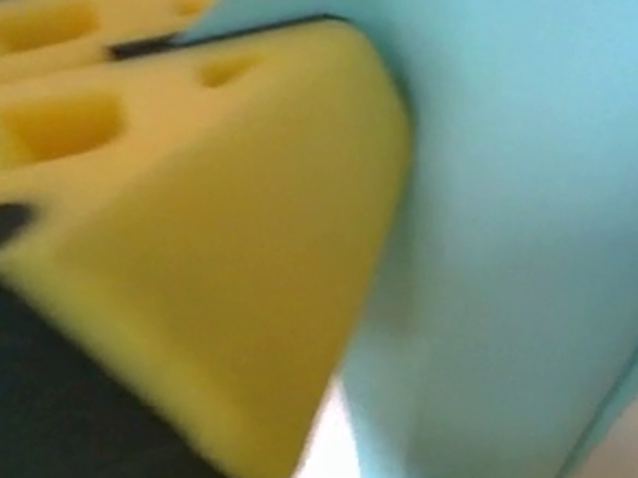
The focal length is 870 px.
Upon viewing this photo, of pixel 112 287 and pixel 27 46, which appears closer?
pixel 112 287

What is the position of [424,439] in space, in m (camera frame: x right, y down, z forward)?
(0.012, 0.023, 0.097)

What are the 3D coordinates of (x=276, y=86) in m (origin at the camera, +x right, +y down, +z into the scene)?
(-0.003, -0.012, 0.070)

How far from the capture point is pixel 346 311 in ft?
0.256

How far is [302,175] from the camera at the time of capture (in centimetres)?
7.2

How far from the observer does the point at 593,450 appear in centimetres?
7.5

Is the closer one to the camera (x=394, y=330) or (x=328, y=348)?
(x=328, y=348)

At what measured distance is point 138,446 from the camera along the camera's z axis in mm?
68

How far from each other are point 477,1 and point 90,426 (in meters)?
0.046

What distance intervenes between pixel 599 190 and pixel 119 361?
3.8cm

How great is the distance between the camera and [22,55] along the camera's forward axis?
8.0cm

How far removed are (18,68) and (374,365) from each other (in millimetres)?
52

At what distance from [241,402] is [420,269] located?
0.028 m

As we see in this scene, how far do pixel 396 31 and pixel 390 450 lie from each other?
0.170 ft

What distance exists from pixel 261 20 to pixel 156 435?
0.038m

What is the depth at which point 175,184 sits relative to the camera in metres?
0.063

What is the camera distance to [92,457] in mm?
67

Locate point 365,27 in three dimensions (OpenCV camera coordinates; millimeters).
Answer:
(5, -20, 81)

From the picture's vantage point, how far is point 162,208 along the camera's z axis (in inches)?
2.42

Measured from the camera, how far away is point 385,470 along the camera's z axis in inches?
4.25

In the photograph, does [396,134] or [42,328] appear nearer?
[42,328]
